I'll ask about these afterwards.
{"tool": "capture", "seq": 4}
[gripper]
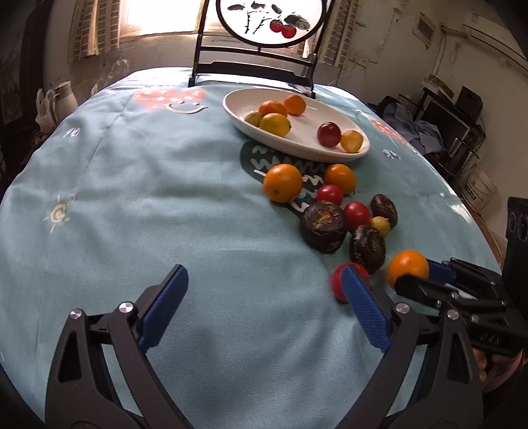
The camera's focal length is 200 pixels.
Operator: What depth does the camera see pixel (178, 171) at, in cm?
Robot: 19.6
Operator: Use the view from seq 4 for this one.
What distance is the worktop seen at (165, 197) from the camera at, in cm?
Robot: 17.3
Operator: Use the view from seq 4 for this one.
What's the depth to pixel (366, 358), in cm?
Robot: 10.3
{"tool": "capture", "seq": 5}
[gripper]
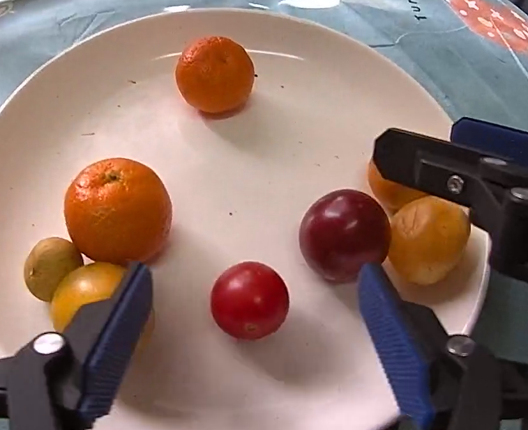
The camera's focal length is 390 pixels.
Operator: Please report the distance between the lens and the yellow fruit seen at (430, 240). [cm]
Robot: 15.0
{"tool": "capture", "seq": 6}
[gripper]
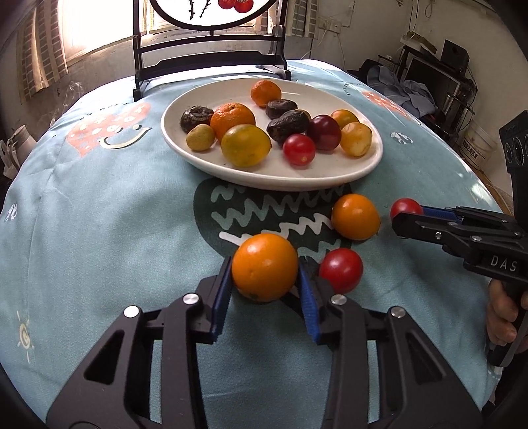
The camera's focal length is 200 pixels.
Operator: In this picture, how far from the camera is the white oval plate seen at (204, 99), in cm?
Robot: 24.9
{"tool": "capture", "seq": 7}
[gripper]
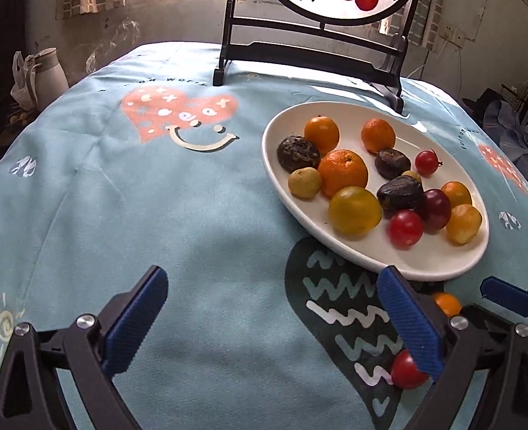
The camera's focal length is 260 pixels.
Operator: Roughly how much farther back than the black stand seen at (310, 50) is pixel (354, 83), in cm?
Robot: 7.6
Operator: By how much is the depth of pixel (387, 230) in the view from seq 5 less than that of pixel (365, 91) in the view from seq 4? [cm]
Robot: 100.0
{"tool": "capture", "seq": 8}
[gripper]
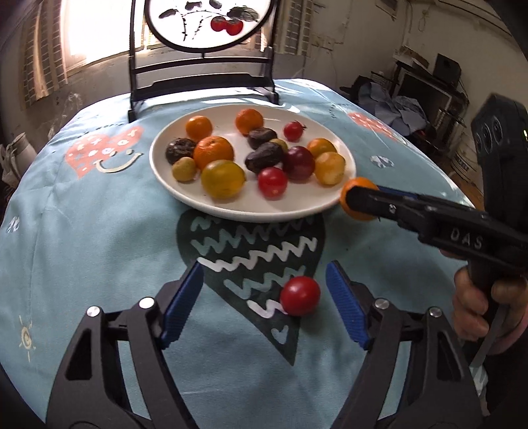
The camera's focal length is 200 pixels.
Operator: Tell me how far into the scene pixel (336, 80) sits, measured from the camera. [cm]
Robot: 112.9
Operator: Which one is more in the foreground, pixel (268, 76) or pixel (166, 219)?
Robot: pixel (166, 219)
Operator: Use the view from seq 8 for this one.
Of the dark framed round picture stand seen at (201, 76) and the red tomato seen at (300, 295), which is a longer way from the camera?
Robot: dark framed round picture stand
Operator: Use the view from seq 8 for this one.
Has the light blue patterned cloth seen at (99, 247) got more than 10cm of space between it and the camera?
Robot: Yes.
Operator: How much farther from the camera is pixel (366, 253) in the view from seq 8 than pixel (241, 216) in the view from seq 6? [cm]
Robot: 2.7
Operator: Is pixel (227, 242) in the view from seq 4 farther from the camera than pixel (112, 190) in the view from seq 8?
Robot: No.
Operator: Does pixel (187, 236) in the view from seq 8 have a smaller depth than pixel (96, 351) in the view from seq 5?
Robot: No.
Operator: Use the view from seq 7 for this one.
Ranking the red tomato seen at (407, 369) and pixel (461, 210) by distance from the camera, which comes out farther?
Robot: pixel (461, 210)
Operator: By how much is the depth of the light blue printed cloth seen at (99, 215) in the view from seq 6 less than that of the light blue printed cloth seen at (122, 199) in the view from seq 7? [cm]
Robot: 6.3
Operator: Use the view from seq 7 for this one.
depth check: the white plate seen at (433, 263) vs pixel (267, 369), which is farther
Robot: white plate seen at (433, 263)
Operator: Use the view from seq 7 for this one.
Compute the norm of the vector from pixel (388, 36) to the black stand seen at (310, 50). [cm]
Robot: 78.9
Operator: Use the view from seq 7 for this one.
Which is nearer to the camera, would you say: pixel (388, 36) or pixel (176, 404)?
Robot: pixel (176, 404)
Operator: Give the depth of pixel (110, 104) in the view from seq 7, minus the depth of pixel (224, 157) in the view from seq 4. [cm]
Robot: 4.4
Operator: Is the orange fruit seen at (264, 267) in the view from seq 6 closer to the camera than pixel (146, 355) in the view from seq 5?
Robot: Yes.
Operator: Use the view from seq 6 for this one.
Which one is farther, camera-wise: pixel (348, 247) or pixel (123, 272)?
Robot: pixel (348, 247)
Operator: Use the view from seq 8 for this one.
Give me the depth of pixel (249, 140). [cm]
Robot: 26.4
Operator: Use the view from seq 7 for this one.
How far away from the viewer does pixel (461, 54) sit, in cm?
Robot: 84.2
